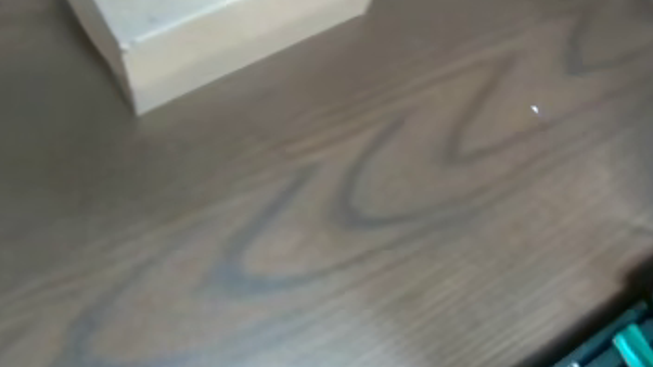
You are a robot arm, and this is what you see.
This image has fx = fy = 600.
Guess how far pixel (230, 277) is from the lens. 400 mm.
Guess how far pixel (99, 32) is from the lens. 357 mm.
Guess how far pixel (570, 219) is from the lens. 471 mm.
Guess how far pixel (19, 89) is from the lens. 400 mm.
